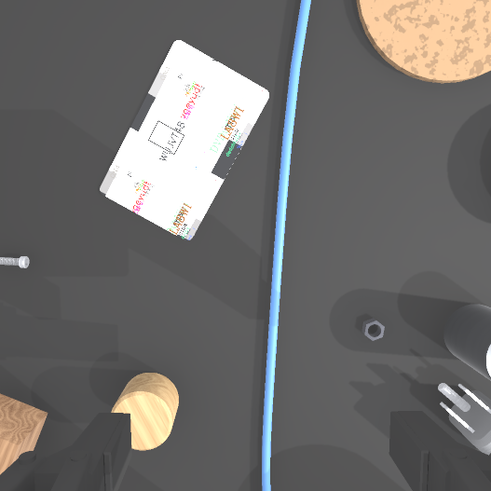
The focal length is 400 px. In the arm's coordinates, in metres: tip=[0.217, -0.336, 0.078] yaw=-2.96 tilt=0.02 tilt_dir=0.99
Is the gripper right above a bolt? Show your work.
Bolt: at (9, 261)
Spot straight below the gripper: (252, 362)
Error right in the image ≈ -0.126 m
Error up in the image ≈ 0.056 m
Image right, in the arm's axes = (cos(yaw), sin(yaw)) = (cos(-2.96), sin(-2.96)) = (-0.984, -0.181)
Image up, in the arm's axes = (-sin(yaw), cos(yaw)) = (0.181, -0.984)
Move = error right × image right + error up × image up = -0.126 × (-0.984, -0.181) + 0.056 × (0.181, -0.984) = (0.134, -0.032) m
Target = tip + move = (0.217, -0.336) + (0.134, -0.032) = (0.351, -0.368) m
Distance to move = √(0.134² + (-0.032)²) = 0.138 m
Lined up (within 0.02 m)? 0.138 ≥ 0.02, so no
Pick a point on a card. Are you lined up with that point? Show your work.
Card: at (184, 141)
Spot straight below the gripper: (252, 362)
Error right in the image ≈ -0.035 m
Error up in the image ≈ 0.116 m
Image right, in the arm's axes = (cos(yaw), sin(yaw)) = (cos(-2.96), sin(-2.96)) = (-0.984, -0.181)
Image up, in the arm's axes = (-sin(yaw), cos(yaw)) = (0.181, -0.984)
Move = error right × image right + error up × image up = -0.035 × (-0.984, -0.181) + 0.116 × (0.181, -0.984) = (0.055, -0.108) m
Target = tip + move = (0.217, -0.336) + (0.055, -0.108) = (0.272, -0.444) m
Distance to move = √(0.055² + (-0.108)²) = 0.121 m
Lined up (within 0.02 m)? 0.121 ≥ 0.02, so no
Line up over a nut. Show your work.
Nut: at (376, 334)
Spot straight below the gripper: (252, 362)
Error right in the image ≈ 0.066 m
Error up in the image ≈ 0.016 m
Image right, in the arm's axes = (cos(yaw), sin(yaw)) = (cos(-2.96), sin(-2.96)) = (-0.984, -0.181)
Image up, in the arm's axes = (-sin(yaw), cos(yaw)) = (0.181, -0.984)
Move = error right × image right + error up × image up = 0.066 × (-0.984, -0.181) + 0.016 × (0.181, -0.984) = (-0.062, -0.028) m
Target = tip + move = (0.217, -0.336) + (-0.062, -0.028) = (0.155, -0.364) m
Distance to move = √((-0.062)² + (-0.028)²) = 0.068 m
Lined up before the move (within 0.02 m)? 0.068 ≥ 0.02, so no
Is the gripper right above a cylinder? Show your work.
Cylinder: at (149, 409)
Spot straight below the gripper: (252, 362)
Error right in the image ≈ -0.050 m
Error up in the image ≈ -0.014 m
Image right, in the arm's axes = (cos(yaw), sin(yaw)) = (cos(-2.96), sin(-2.96)) = (-0.984, -0.181)
Image up, in the arm's axes = (-sin(yaw), cos(yaw)) = (0.181, -0.984)
Move = error right × image right + error up × image up = -0.050 × (-0.984, -0.181) + (-0.014) × (0.181, -0.984) = (0.047, 0.023) m
Target = tip + move = (0.217, -0.336) + (0.047, 0.023) = (0.264, -0.313) m
Distance to move = √(0.047² + 0.023²) = 0.052 m
Lined up (within 0.02 m)? 0.052 ≥ 0.02, so no
